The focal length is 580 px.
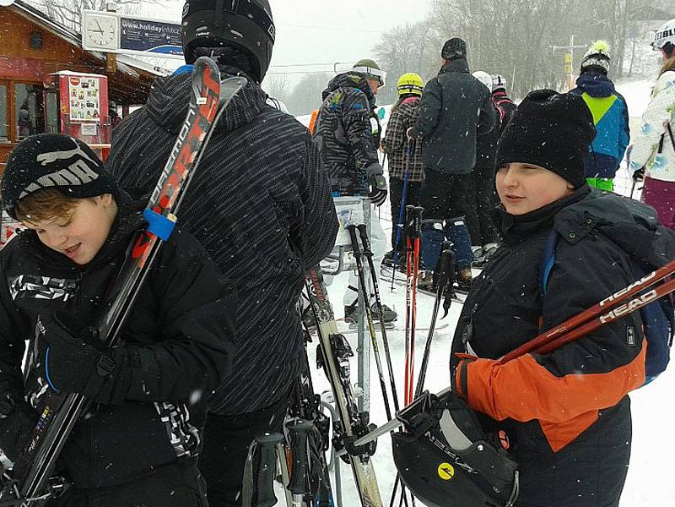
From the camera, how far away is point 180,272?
1418 mm

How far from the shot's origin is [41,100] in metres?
11.0

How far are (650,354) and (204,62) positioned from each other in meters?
1.35

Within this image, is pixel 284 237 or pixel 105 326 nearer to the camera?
pixel 105 326

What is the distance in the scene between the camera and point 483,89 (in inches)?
237

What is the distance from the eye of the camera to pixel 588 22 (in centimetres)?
4400

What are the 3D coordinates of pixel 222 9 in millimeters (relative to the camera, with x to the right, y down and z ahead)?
(-330, -697, 1663)

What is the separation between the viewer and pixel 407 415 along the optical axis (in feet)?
5.31

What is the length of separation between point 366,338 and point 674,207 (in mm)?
3272

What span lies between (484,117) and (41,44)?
8.93 m

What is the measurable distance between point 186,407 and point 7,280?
1.75 feet

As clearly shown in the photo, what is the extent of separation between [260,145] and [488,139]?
21.0 feet

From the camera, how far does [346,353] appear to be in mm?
2568

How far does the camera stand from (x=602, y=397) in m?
1.40

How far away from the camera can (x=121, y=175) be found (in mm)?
1713

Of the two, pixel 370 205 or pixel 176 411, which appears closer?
pixel 176 411

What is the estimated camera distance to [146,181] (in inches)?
65.8

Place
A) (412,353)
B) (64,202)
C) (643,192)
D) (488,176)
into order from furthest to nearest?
1. (488,176)
2. (643,192)
3. (412,353)
4. (64,202)

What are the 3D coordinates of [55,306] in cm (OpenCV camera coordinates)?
(-66, 12, 137)

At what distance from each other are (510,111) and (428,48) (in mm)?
46982

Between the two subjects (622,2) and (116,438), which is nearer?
(116,438)

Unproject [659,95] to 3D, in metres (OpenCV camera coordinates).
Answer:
(2.64, -1.29, 4.76)

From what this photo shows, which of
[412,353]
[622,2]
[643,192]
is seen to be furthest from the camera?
[622,2]
